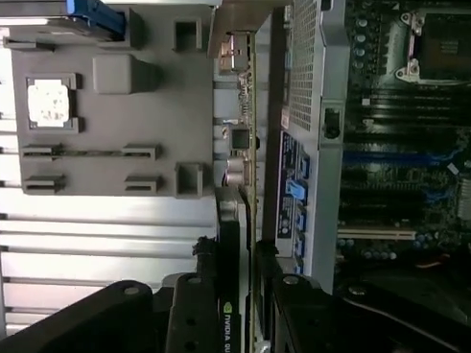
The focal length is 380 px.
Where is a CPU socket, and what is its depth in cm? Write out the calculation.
Pixel: (449, 39)
Edge pixels: (444, 85), (449, 10)
Size in pixels = √((449 − 444)² + (85 − 10)²) = 75 px
True size ≈ 7.5 cm
Distance = focal length × true size ÷ size in pixels = 380 × 7.5 ÷ 75 = 38.0 cm
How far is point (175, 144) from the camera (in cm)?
42.1
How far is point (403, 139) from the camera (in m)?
0.396
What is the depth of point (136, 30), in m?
0.386
